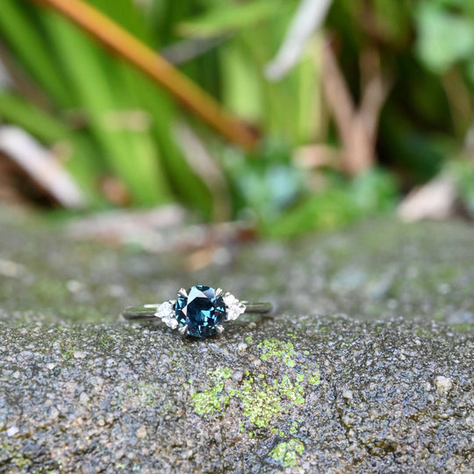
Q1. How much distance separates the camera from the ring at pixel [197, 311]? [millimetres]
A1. The ring at pixel [197, 311] sits about 116 millimetres away.

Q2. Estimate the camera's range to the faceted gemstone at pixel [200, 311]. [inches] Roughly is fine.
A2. Roughly 5 inches.

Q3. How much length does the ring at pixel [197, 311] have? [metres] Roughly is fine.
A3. I'd say 0.02 metres.

